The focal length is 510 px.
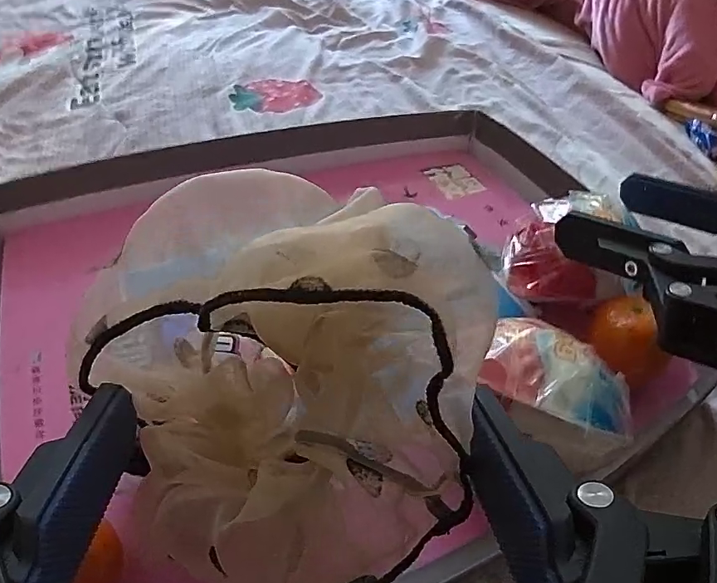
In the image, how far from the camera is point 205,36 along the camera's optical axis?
43.1cm

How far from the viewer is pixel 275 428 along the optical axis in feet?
0.349

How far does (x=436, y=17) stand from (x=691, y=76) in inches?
13.17

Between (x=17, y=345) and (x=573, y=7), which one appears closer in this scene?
(x=17, y=345)

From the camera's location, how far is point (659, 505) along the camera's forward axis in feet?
0.537

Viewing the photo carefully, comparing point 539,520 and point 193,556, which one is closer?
point 539,520

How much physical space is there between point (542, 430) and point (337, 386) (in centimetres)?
6.8

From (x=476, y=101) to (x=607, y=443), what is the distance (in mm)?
344

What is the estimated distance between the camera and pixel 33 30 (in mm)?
401

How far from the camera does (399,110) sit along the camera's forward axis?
382mm

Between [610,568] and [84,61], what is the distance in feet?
1.527

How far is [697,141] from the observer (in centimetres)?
47.2

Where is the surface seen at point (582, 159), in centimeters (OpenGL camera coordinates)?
(17.2, 9.6, -35.3)

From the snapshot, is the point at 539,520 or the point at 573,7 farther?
the point at 573,7

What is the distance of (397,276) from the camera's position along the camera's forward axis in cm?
9.9

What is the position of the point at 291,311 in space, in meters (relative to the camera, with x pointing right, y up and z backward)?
(-0.013, -0.004, -0.100)

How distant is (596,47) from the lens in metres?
0.629

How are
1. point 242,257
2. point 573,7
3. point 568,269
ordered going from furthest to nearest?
point 573,7 > point 568,269 > point 242,257

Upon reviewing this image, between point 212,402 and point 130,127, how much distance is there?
0.870 feet

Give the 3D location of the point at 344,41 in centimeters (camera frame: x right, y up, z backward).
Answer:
(-0.9, 24.9, -46.9)

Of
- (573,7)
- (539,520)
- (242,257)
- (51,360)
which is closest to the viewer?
(539,520)

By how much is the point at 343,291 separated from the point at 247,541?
0.056 metres

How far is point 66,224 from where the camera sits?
22.5 centimetres
